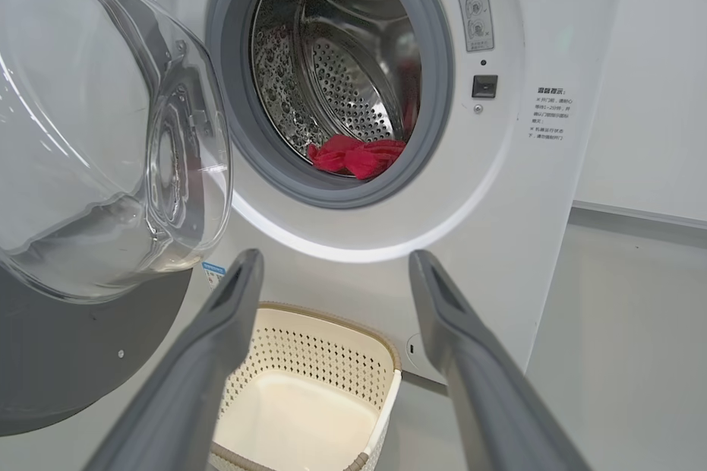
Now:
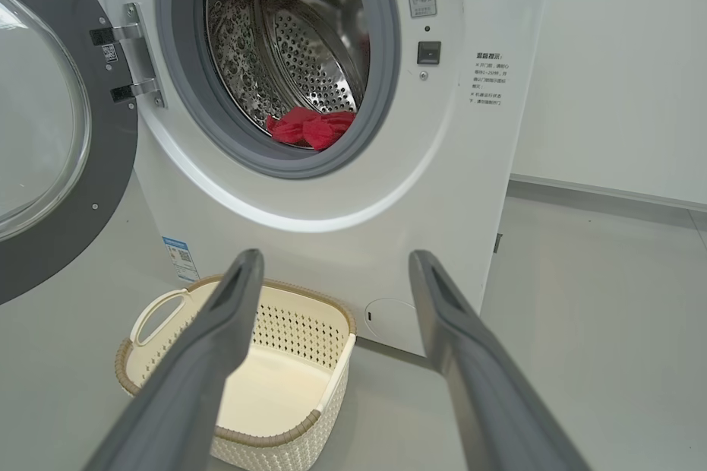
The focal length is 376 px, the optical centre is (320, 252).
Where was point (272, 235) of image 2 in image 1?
[313, 264]
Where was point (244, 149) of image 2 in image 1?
[287, 178]
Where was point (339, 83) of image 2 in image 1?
[376, 107]
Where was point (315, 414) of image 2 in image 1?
[363, 457]
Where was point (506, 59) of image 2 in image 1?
[570, 94]
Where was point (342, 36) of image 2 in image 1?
[381, 62]
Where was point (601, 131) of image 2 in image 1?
[650, 154]
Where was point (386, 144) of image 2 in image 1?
[435, 176]
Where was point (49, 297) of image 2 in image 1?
hidden
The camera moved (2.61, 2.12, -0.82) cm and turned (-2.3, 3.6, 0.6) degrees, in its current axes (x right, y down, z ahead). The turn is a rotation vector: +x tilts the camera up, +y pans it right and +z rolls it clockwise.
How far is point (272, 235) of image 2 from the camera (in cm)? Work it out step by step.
Match in image 1: (313, 264)
Lens distortion: small
Without the rotation = (313, 264) rotated by (2.3, -3.6, -0.6) degrees = (289, 249)
Shift in x = 289 - 272 = 17 px
Pixels from centre = 289 - 320 = -31 px
Depth = (focal length · move right - pixels from centre · move ahead) / shift = (376 · 2.61 - (-31) · (-0.82)) / 17 = (981.36 - 25.42) / 17 = 955.94 / 17 = 56.2 cm
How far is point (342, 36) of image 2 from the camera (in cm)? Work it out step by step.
Match in image 1: (381, 62)
Lens distortion: small
Without the rotation = (381, 62) rotated by (2.3, -3.6, -0.6) degrees = (356, 44)
Shift in x = 356 - 342 = 14 px
Pixels from centre = 356 - 320 = 36 px
Depth = (focal length · move right - pixels from centre · move ahead) / shift = (376 · 2.61 - 36 · (-0.82)) / 14 = (981.36 - (-29.52)) / 14 = 1010.88 / 14 = 72.2 cm
